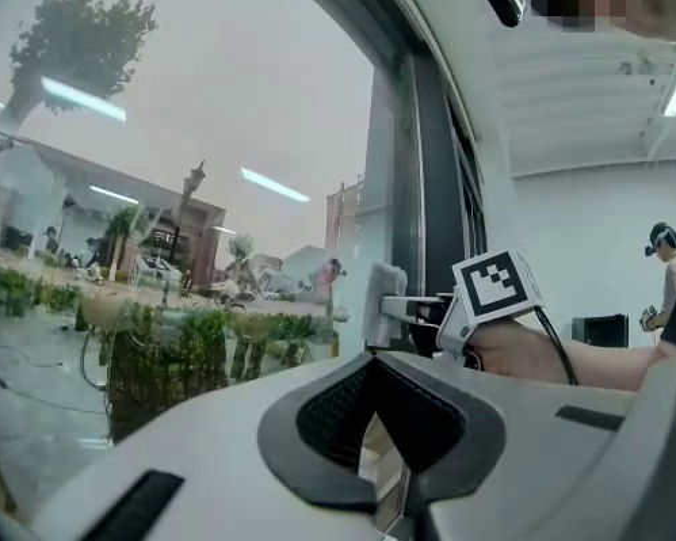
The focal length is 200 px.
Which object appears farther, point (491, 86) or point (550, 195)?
point (550, 195)

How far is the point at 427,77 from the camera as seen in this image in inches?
25.20

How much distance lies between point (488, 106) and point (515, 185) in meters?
1.23

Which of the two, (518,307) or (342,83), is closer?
(518,307)

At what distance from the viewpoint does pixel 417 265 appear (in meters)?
0.56

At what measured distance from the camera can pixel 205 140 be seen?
319mm

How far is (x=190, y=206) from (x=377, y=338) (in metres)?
0.38

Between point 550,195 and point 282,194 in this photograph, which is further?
point 550,195

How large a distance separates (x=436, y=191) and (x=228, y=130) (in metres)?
0.58

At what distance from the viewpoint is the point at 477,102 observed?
0.97 metres

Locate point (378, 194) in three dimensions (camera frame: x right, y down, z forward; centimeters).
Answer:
(13.3, -25.6, 65.0)

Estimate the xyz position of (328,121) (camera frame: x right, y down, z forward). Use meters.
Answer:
(-0.040, -0.439, 0.524)

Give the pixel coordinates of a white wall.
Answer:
(569,236)

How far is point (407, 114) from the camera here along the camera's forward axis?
0.67 m

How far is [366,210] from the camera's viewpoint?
24.16 inches

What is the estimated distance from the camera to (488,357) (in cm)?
17.0

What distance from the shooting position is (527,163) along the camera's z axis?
1.48m

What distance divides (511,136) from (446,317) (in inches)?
92.54
